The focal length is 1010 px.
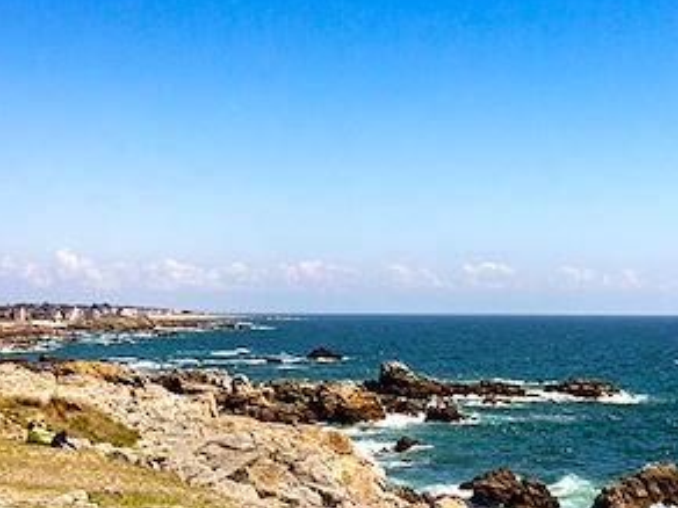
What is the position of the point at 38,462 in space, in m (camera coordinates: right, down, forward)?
(-7.76, 5.62, 28.24)

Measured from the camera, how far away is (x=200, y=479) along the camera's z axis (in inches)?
1143

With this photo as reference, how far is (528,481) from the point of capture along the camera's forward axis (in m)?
60.3

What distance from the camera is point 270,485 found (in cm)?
3026

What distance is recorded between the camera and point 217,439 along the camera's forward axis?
39.1 meters

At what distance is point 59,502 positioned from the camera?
21839mm

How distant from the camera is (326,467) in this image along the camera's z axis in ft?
113

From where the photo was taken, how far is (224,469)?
103ft

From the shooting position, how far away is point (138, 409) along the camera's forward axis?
5675 centimetres

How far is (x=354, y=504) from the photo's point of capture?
31.6m
